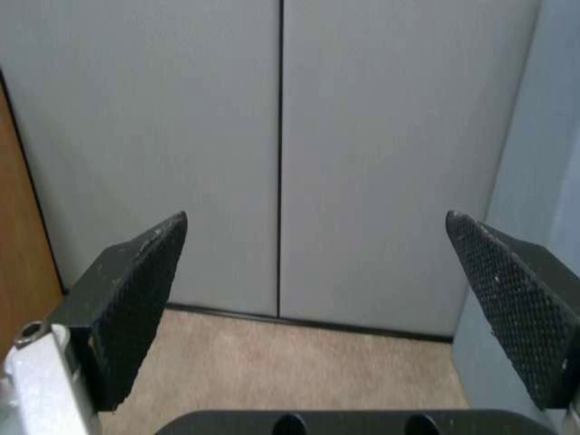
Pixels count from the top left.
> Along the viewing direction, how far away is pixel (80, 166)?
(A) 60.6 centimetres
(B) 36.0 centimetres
(A) 60.6 centimetres
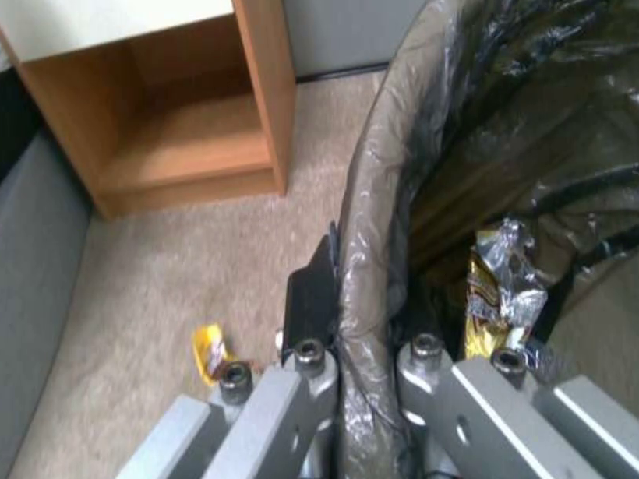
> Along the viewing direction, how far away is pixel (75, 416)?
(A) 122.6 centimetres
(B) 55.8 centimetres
(B) 55.8 centimetres
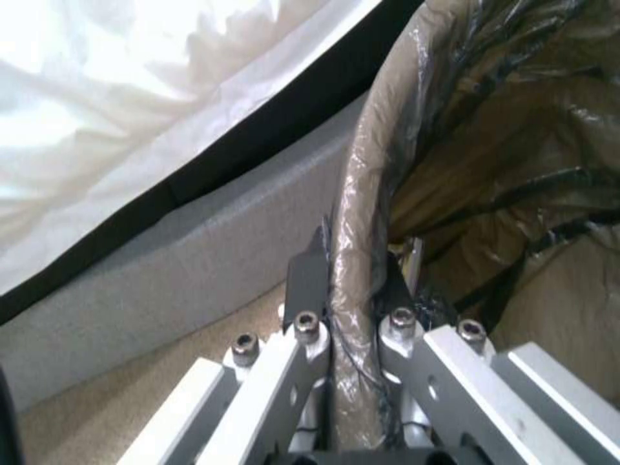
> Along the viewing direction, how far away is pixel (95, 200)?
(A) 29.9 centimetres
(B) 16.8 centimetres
(A) 29.9 centimetres
